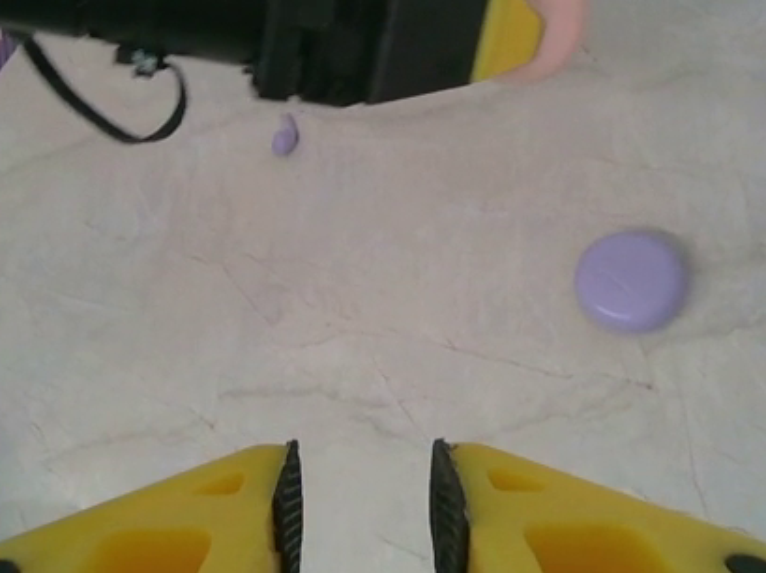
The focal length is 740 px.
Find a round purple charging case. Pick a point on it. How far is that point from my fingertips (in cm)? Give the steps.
Where the fingertips would meet: at (364, 482), depth ≈ 9.3 cm
Round purple charging case: at (632, 279), depth ≈ 34.2 cm
Ahead = object depth − fingertip depth = 34.2 − 9.3 = 24.9 cm
Right of the fingertips ≈ 12.9 cm
Down from the fingertips ≈ 0.0 cm
Straight-line distance = √(ahead² + right² + down²) = √(24.9² + 12.9² + 0.0²) = 28.0 cm
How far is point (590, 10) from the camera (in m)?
0.444
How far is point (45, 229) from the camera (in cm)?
55.7
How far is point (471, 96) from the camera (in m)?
0.451
